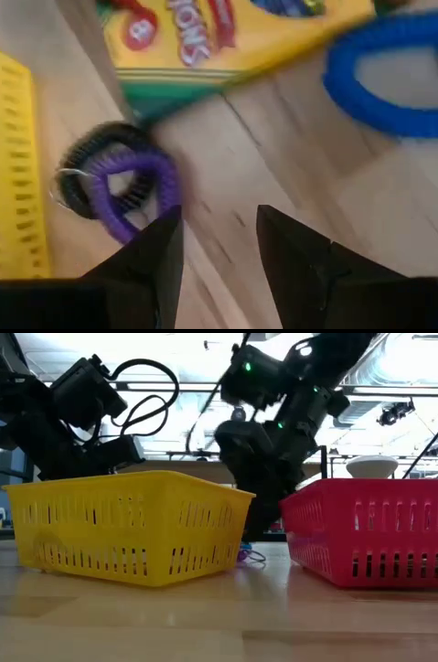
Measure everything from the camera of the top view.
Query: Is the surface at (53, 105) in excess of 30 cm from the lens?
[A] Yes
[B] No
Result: [B] No
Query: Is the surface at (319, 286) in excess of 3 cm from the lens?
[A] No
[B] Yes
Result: [B] Yes
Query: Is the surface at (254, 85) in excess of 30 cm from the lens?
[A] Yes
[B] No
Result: [B] No
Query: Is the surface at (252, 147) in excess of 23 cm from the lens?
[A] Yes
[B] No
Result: [B] No
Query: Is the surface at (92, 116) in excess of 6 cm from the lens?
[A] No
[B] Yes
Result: [B] Yes
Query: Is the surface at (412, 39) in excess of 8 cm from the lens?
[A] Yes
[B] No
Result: [A] Yes
